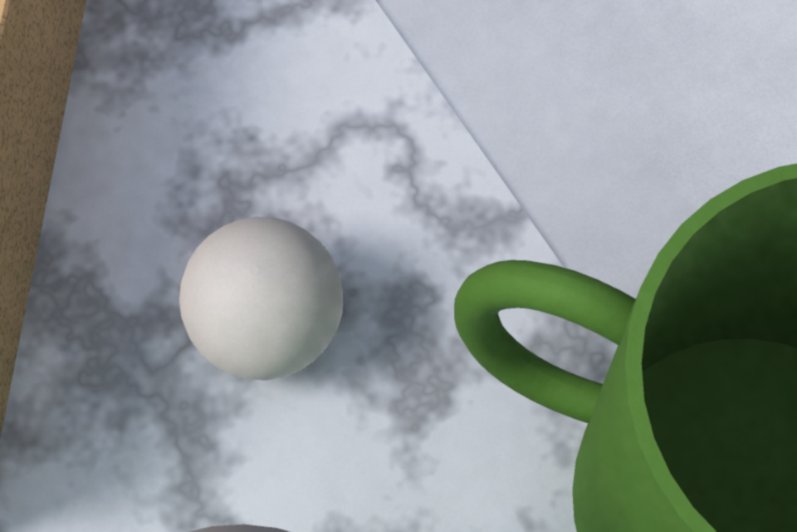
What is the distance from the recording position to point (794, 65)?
0.44 m

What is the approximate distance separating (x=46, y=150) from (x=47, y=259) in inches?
1.14

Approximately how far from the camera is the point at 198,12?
447 millimetres

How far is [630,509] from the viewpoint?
31.9cm

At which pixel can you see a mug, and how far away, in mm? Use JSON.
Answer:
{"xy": [688, 369], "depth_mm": 406}

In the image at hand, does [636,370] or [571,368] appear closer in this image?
[636,370]

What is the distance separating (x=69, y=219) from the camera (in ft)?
1.40

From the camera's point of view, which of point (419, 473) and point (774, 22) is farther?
point (774, 22)

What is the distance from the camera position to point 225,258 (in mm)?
380

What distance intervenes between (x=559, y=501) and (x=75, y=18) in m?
0.18

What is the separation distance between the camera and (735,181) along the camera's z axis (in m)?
0.43

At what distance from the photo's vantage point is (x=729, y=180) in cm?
42.9

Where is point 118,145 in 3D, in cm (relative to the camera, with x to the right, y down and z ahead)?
(-7.6, -3.3, 43.4)

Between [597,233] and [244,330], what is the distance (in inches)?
4.05

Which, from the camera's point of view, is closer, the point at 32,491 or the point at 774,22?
the point at 32,491

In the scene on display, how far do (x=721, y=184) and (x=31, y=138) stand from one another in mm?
181

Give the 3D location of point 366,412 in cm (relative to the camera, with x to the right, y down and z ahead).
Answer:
(-0.8, 3.7, 40.7)

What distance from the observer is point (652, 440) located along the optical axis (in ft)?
0.96
